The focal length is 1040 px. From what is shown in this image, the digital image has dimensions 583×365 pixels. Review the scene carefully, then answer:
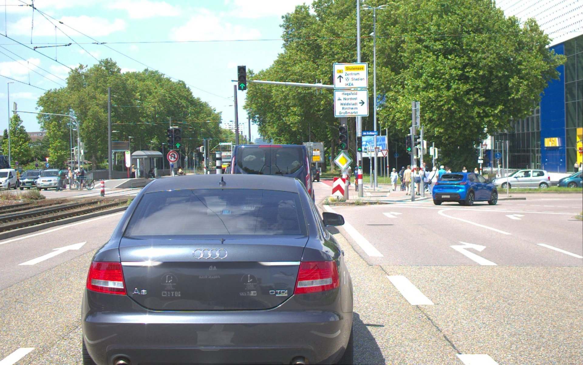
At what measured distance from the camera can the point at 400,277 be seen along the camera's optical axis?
14.1m

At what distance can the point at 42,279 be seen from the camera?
45.6 ft

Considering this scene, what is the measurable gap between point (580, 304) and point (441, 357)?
3.85 metres

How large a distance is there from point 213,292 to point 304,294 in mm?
545

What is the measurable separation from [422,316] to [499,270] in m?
5.10

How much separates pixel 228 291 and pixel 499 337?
3.86 m

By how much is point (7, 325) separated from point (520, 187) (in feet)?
187

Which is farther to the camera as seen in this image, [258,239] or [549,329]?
[549,329]

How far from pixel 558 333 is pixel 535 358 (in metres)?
1.31

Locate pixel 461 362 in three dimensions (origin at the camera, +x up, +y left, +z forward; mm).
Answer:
(-1418, -1344, 8109)

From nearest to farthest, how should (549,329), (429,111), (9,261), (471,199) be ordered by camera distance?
1. (549,329)
2. (9,261)
3. (471,199)
4. (429,111)

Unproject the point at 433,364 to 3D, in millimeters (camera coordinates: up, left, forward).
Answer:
(-1412, -1102, 7962)

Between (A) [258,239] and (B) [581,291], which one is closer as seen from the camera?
(A) [258,239]

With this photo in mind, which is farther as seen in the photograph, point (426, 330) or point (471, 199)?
point (471, 199)

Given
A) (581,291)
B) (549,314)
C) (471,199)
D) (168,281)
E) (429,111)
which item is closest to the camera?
(168,281)

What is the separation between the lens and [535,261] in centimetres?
1686

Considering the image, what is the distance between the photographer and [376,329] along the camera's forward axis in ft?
31.8

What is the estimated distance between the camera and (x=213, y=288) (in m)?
6.25

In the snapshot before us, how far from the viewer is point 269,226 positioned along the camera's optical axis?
7219 mm

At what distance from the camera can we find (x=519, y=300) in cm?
1175

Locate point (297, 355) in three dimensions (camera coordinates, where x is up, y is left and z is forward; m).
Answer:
(-1.04, -0.04, 6.18)

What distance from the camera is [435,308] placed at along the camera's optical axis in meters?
11.0

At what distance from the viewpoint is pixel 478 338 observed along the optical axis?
30.1 feet
